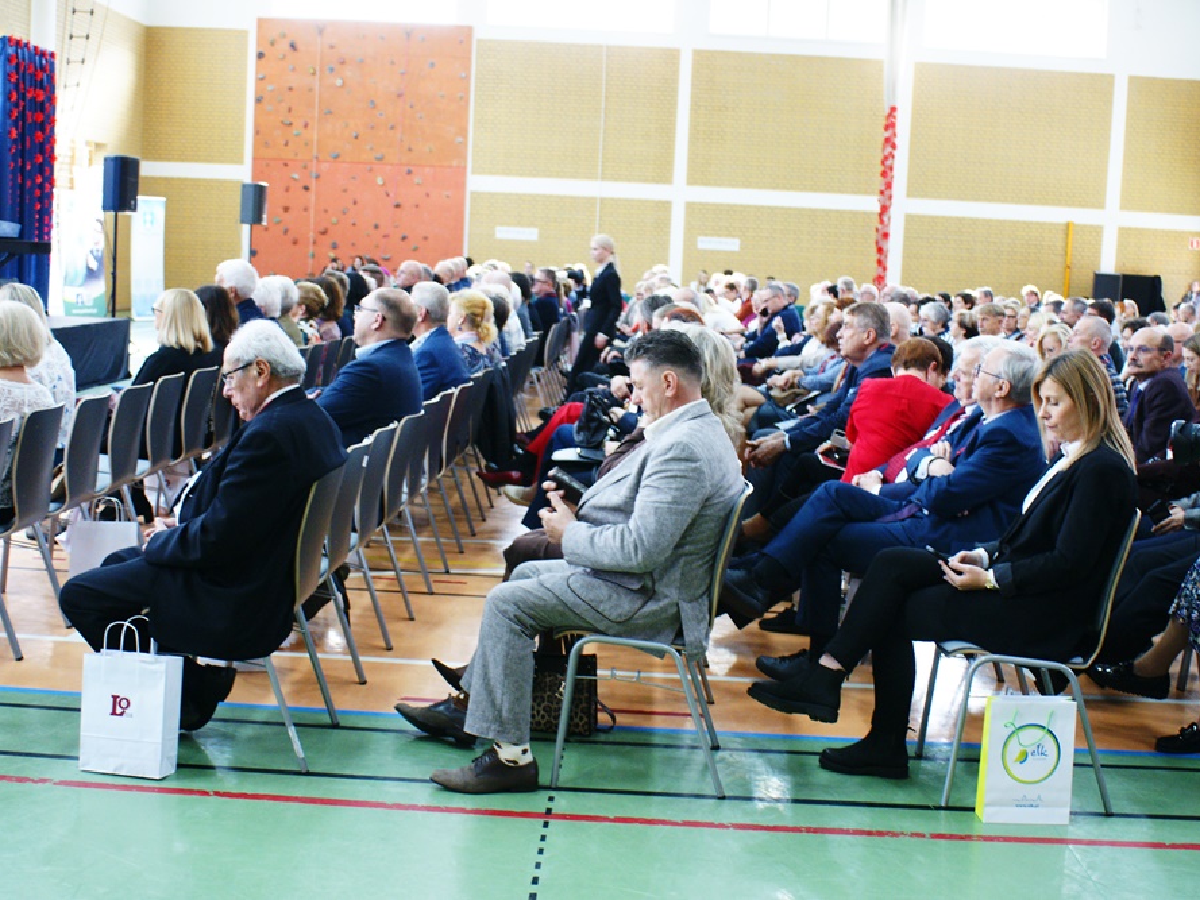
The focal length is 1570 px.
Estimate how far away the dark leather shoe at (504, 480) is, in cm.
872.6
